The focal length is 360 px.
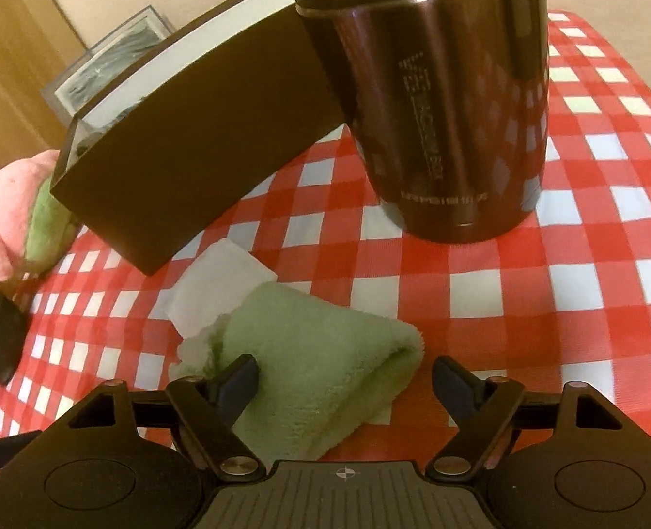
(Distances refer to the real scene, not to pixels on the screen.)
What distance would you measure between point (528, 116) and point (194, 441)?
0.170 m

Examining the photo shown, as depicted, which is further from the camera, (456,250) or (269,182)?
(269,182)

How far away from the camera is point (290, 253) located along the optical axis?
0.240 meters

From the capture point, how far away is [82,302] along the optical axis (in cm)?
31.2

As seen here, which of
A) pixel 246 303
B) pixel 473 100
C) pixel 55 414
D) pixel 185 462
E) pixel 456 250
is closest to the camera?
pixel 185 462

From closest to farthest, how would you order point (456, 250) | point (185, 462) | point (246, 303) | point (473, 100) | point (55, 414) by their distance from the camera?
point (185, 462) < point (473, 100) < point (246, 303) < point (456, 250) < point (55, 414)

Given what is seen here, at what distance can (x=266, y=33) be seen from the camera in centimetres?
21.5

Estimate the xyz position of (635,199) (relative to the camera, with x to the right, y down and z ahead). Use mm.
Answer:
(193, -43, 164)

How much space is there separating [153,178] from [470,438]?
25.2cm

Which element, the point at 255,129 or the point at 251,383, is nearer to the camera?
the point at 251,383

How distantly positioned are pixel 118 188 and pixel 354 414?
215 millimetres

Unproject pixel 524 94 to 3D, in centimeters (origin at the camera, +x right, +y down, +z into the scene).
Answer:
(8.2, -7.2, 12.4)

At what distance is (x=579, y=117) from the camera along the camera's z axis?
0.702ft

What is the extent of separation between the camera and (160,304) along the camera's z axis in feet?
0.861

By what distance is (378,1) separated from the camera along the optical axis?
0.319ft

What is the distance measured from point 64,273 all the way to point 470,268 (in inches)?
17.08

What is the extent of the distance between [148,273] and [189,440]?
24.6 centimetres

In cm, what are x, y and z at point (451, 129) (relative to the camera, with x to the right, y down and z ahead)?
(5.1, -5.6, 13.5)

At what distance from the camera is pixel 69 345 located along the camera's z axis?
0.943 ft

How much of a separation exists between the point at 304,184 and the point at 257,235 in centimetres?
5.4

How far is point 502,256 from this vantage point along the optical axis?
18.3 cm

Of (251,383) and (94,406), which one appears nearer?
(94,406)

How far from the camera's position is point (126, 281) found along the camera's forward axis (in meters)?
0.297
